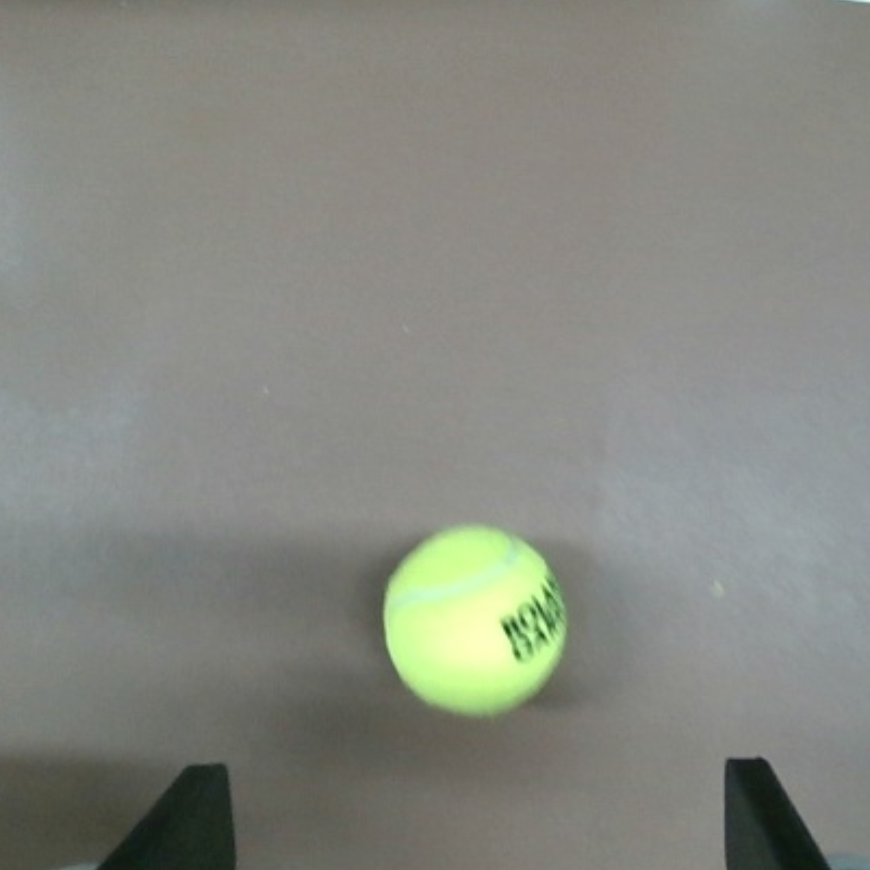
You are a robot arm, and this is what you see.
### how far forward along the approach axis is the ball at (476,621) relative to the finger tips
12.5 cm

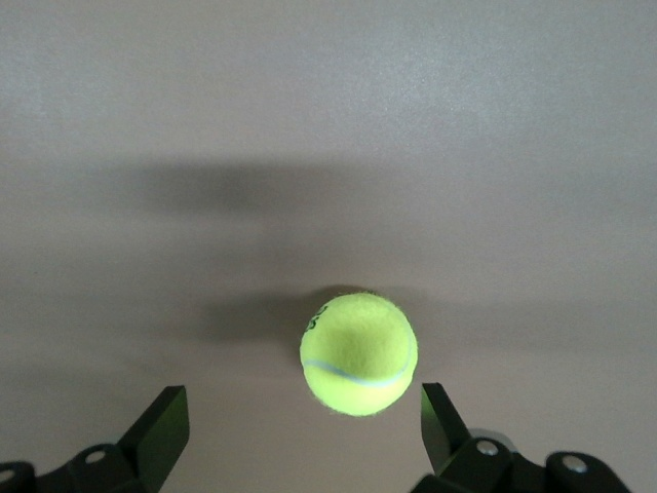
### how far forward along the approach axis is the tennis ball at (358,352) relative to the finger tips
4.4 cm

